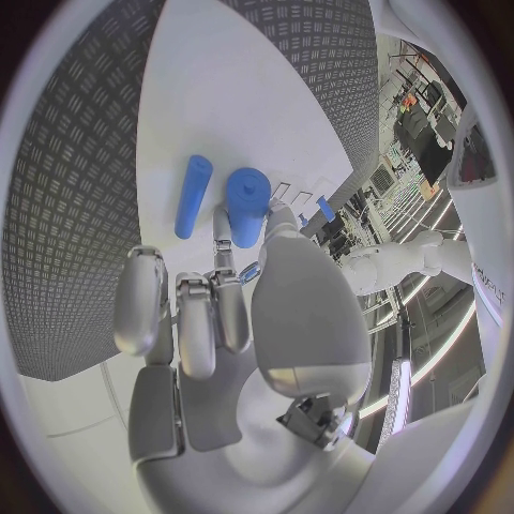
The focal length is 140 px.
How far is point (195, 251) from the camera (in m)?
0.155
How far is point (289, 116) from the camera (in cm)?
8.6
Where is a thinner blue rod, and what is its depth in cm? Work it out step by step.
Location: (193, 194)
Edges: (182, 238), (203, 156)
Span in the image = sqrt((203 - 182)**2 + (238 - 156)**2) = 85 px
Actual span ~ 4.8 cm
Distance from the camera = focal length * actual span / span in the image = 140 * 4.8 / 85 = 7.9 cm
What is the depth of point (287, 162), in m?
0.128
